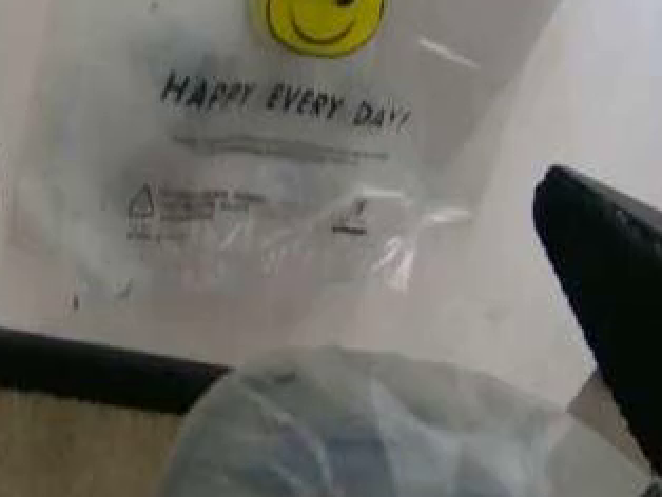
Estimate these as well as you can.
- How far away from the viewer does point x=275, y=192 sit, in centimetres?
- ~49 cm.
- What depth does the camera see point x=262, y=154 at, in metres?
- ~0.47 m.
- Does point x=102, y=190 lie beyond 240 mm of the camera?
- Yes.
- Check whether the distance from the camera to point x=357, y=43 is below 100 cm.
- Yes.
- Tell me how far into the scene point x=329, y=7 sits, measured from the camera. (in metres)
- ~0.45 m.
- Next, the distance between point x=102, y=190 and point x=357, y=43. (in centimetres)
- ~19 cm.
